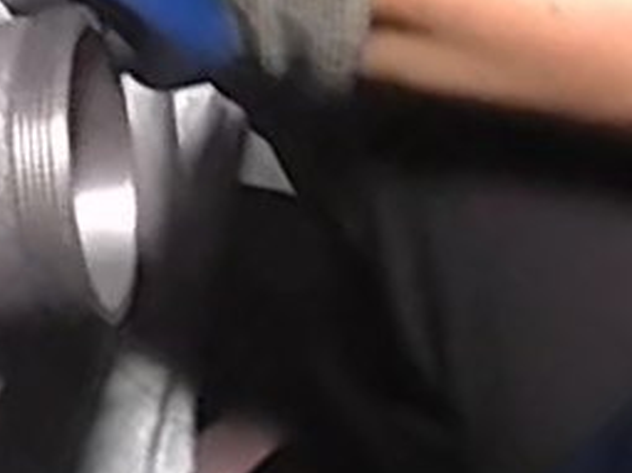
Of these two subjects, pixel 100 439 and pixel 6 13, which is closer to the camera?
pixel 6 13

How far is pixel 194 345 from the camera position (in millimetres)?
701

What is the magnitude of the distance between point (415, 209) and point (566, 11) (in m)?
0.097

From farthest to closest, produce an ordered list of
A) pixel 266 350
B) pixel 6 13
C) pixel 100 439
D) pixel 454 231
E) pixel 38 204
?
pixel 266 350, pixel 100 439, pixel 454 231, pixel 6 13, pixel 38 204

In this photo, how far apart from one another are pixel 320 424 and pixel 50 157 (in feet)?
1.403

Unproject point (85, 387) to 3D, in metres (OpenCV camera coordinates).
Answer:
(-0.101, 0.066, 0.611)

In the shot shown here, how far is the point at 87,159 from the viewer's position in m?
0.356

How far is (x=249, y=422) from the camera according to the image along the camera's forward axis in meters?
0.714

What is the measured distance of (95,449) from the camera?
62.4cm

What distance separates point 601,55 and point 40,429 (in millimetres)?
345

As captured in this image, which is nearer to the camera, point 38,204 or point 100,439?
point 38,204

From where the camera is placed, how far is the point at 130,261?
1.172ft

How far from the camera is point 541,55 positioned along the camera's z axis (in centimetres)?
34.6

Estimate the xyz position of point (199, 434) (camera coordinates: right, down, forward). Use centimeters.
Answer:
(-5.9, 9.9, 70.2)

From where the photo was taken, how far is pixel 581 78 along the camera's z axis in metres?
0.349

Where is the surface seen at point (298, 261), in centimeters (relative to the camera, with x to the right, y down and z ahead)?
(-0.9, 1.2, 68.4)

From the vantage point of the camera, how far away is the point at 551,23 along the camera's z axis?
0.340 metres

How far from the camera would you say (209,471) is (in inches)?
27.79

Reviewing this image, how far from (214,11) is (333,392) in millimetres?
402

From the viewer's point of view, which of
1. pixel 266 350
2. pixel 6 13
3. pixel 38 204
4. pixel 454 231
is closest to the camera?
pixel 38 204
